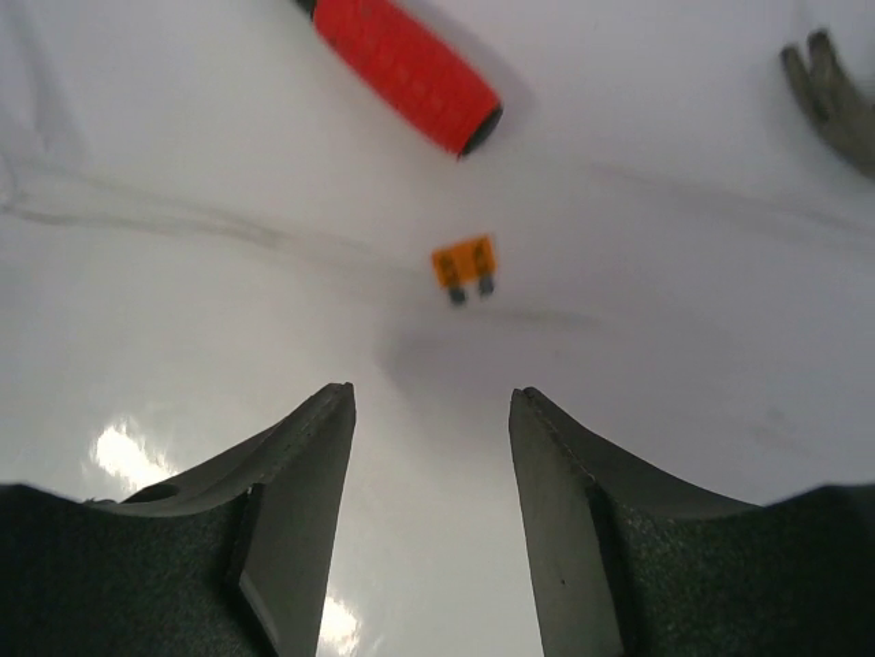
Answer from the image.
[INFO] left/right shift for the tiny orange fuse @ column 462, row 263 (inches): right by 0.5
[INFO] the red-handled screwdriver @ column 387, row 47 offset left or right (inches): left by 0.3
